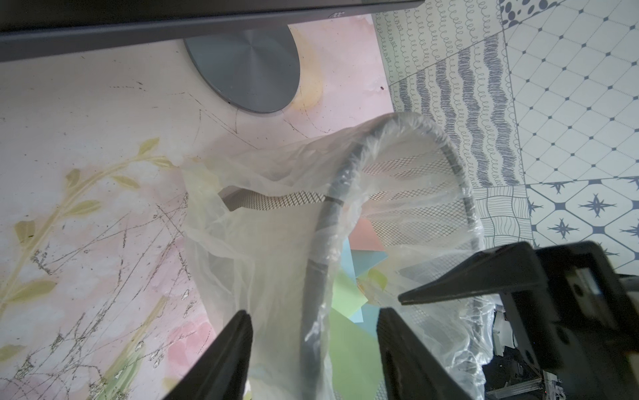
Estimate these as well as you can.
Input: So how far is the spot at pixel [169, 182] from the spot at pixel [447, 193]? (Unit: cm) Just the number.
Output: 32
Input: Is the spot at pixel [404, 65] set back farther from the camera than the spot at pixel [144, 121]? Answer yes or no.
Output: yes
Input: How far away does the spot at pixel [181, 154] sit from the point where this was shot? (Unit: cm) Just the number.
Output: 30
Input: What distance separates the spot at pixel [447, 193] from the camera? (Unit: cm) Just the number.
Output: 22
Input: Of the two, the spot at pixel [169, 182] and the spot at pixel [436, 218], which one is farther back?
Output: spot at pixel [169, 182]
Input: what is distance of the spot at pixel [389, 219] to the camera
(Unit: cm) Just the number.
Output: 28
